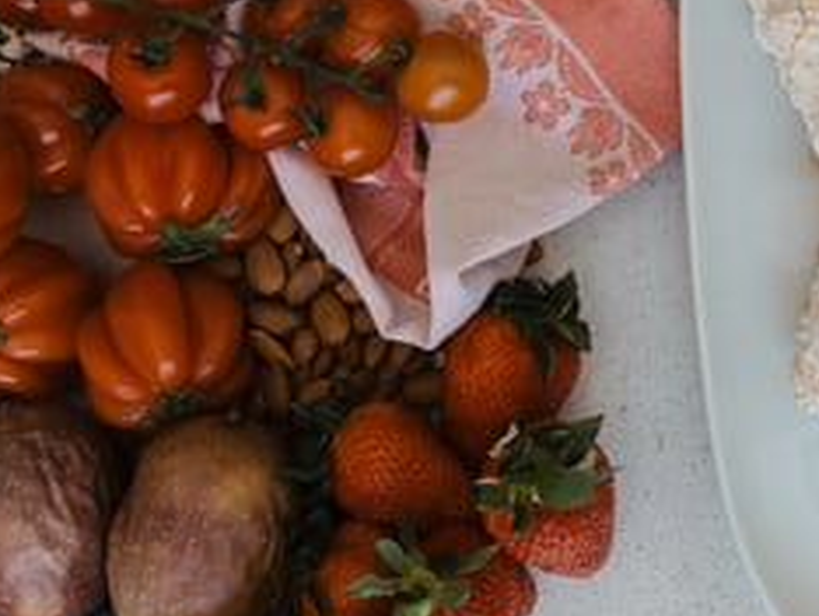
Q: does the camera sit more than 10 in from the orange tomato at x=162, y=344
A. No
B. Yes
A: B. Yes
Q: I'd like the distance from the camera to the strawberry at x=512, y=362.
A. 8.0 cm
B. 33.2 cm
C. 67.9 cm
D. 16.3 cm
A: C. 67.9 cm
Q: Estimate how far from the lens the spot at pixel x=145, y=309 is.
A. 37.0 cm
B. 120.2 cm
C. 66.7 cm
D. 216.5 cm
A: C. 66.7 cm
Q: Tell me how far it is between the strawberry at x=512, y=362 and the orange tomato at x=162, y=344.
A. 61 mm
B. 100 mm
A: B. 100 mm
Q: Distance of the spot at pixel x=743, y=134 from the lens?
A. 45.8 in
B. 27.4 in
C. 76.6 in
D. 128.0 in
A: B. 27.4 in
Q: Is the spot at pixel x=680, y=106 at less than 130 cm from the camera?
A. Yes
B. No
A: A. Yes
